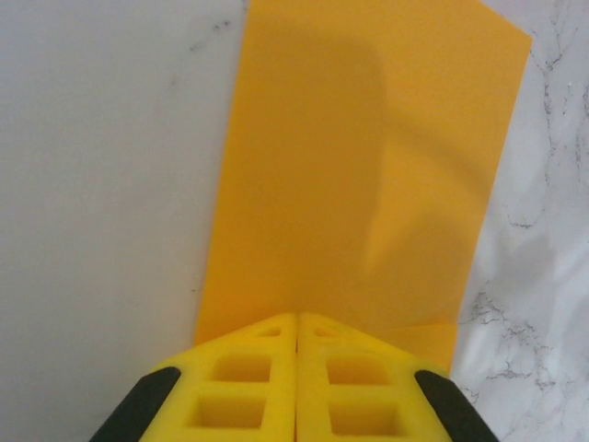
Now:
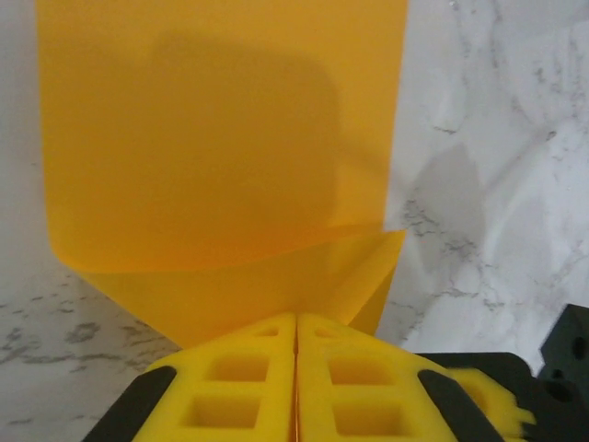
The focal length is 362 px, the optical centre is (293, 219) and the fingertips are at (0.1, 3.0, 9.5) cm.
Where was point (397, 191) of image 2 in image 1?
[472, 284]
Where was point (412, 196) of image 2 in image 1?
[483, 288]
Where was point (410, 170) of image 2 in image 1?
[487, 264]
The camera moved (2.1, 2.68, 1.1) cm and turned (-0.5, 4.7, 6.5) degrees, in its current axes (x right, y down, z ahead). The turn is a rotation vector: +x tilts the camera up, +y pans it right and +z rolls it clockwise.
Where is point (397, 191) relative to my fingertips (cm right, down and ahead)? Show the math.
In image 1: (472, 284)
Lens distortion: small
Without the rotation = (472, 284) rotated by (0.5, -4.7, -6.5) degrees = (442, 260)
Parallax in y = 260 - 191 = 69 px
Pixels from centre = 260 - 219 = 41 px
Depth = (focal length · move down - pixels from centre · move ahead) / parallax = (362 · 2.68 - 41 · 1.1) / 69 = (970.16 - 45.1) / 69 = 925.06 / 69 = 13.4 cm
Right of the camera = (x - centre x) · depth / focal length = (397 - 293) · 13.4 / 362 = 3.8 cm
Down from the camera = (y - centre y) · depth / focal length = (191 - 219) · 13.4 / 362 = -1.0 cm
From the fingertips = (right, down, depth) - fingertips = (3.8, -1.0, 13.4) - (0.1, 3.0, 9.5) = (3.7, -4.0, 3.9) cm
Between the fingers? no
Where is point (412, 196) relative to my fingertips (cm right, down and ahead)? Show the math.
In image 1: (483, 288)
Lens distortion: small
Without the rotation = (483, 288) rotated by (0.5, -4.7, -6.5) degrees = (452, 263)
Parallax in y = 263 - 196 = 67 px
Pixels from centre = 263 - 219 = 44 px
Depth = (focal length · move down - pixels from centre · move ahead) / parallax = (362 · 2.68 - 44 · 1.1) / 67 = (970.16 - 48.4) / 67 = 921.76 / 67 = 13.8 cm
Right of the camera = (x - centre x) · depth / focal length = (412 - 293) · 13.8 / 362 = 4.5 cm
Down from the camera = (y - centre y) · depth / focal length = (196 - 219) · 13.8 / 362 = -0.9 cm
From the fingertips = (right, down, depth) - fingertips = (4.5, -0.9, 13.8) - (0.1, 3.0, 9.5) = (4.4, -3.9, 4.3) cm
Between the fingers? no
